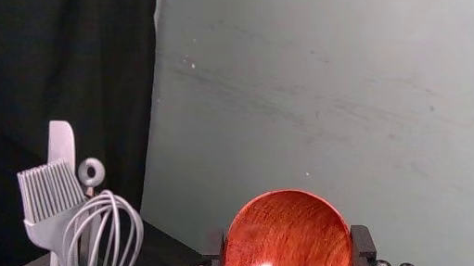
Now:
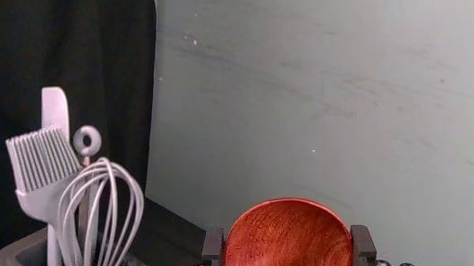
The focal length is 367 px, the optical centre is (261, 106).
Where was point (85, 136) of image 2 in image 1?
[90, 168]
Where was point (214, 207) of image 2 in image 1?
[209, 228]
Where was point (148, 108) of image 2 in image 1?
[146, 130]
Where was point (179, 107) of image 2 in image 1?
[176, 129]
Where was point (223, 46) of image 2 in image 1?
[220, 71]
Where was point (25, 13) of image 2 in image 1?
[29, 37]
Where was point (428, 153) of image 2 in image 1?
[418, 178]
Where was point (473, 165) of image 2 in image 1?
[462, 191]
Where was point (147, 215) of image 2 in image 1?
[143, 238]
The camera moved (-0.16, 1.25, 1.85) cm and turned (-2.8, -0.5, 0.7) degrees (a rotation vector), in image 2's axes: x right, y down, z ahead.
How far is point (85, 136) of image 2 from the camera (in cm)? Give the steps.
Same point in image 1: (90, 168)
Lens distortion: small
Corrected for the turn = (90, 168) rotated by (2.8, 0.5, -0.7) degrees = (96, 152)
Shift in y = 152 − 136 = 16 px
Pixels from centre = 152 − 106 = 46 px
Depth = (focal length × move down − pixels from centre × move ahead) ÷ shift = (367 × 1.25 − 46 × 1.85) ÷ 16 = (458.75 − 85.1) ÷ 16 = 373.65 ÷ 16 = 23.4 cm
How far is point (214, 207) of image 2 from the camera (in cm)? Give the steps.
Same point in image 1: (209, 228)
Lens distortion: small
Corrected for the turn = (209, 228) rotated by (2.8, 0.5, -0.7) degrees = (214, 209)
Shift in y = 209 − 207 = 2 px, too small to triangulate
Depth by eye ≈ 90.0 cm
